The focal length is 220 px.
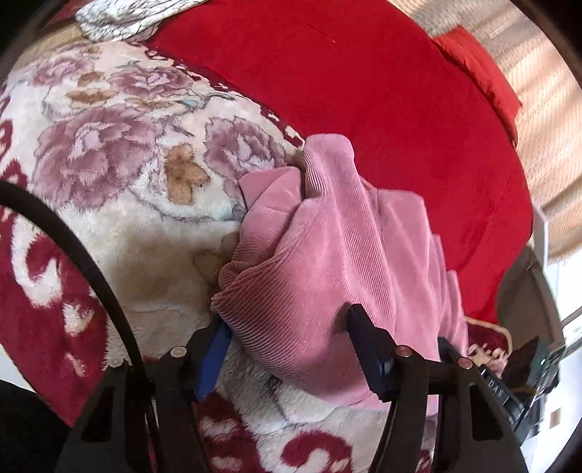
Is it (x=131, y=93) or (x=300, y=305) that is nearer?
(x=300, y=305)

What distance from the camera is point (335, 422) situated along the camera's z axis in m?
0.129

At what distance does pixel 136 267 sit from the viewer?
0.366 ft

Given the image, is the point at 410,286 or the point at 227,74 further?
the point at 227,74

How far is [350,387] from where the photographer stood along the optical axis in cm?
11.4

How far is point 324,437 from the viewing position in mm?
119

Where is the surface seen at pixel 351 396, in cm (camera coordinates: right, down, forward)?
(4.0, 9.4, 11.8)

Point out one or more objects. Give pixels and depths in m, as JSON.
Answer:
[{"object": "pink corduroy garment", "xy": [335, 262], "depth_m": 0.130}, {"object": "red blanket", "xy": [382, 109], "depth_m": 0.378}, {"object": "floral plush blanket", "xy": [120, 175], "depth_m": 0.121}]

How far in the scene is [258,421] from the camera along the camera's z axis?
106 mm

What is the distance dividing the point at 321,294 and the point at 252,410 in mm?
84

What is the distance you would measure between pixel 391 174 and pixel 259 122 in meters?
0.292

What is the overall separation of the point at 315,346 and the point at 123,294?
4.40 inches

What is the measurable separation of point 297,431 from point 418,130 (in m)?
0.558

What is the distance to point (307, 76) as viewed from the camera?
0.351m

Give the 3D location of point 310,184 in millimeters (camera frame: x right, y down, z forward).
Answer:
(16, -52, 170)

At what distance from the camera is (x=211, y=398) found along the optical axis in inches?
4.01

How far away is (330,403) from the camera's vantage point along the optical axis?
136 millimetres
